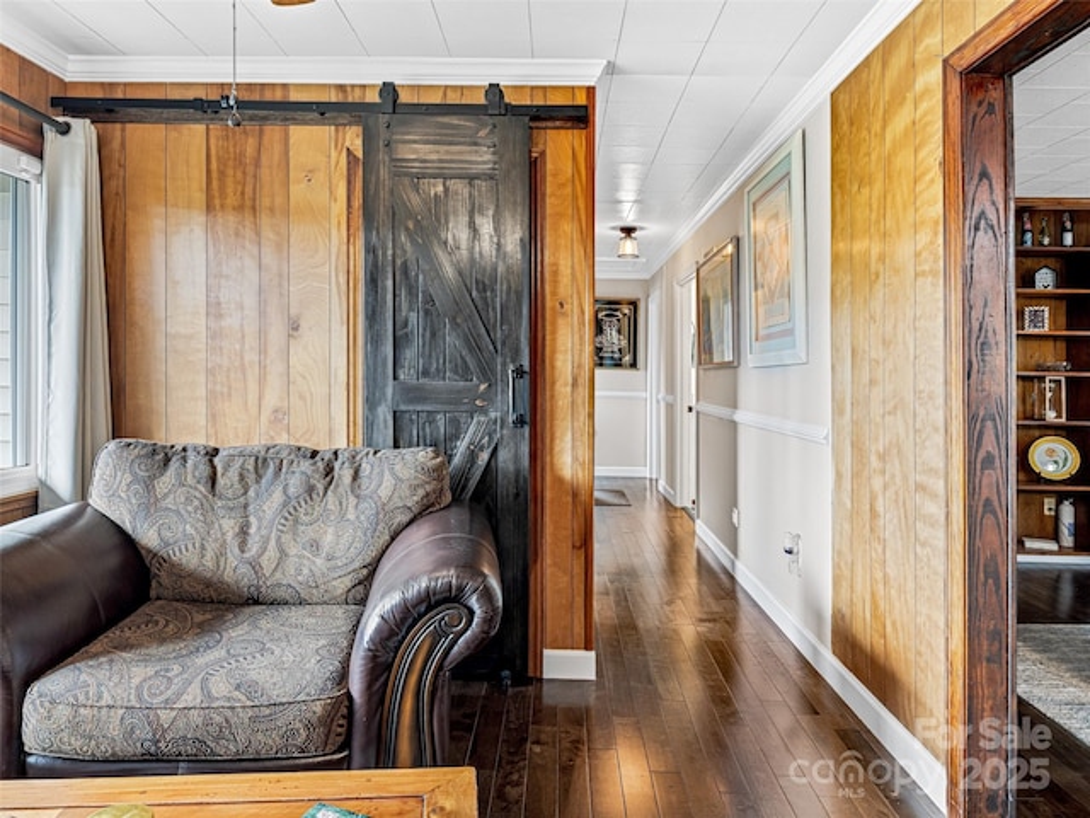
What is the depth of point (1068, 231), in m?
5.26
